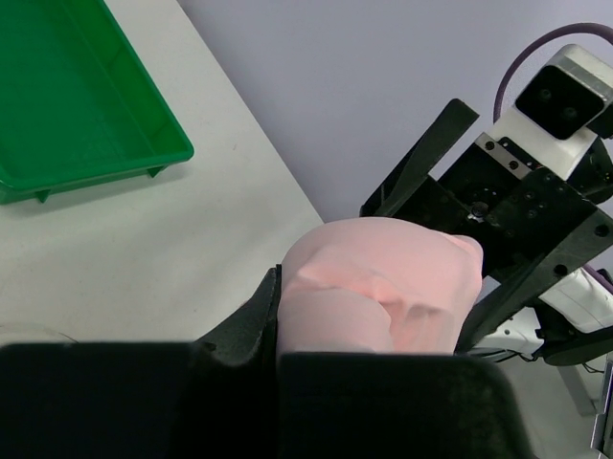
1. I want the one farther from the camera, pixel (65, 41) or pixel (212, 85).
Pixel (212, 85).
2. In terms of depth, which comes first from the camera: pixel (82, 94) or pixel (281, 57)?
Pixel (82, 94).
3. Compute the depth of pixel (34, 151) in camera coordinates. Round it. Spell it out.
Seventeen inches.
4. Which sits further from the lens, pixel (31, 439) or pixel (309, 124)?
Pixel (309, 124).
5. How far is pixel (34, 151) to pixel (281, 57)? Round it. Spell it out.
Twenty inches.
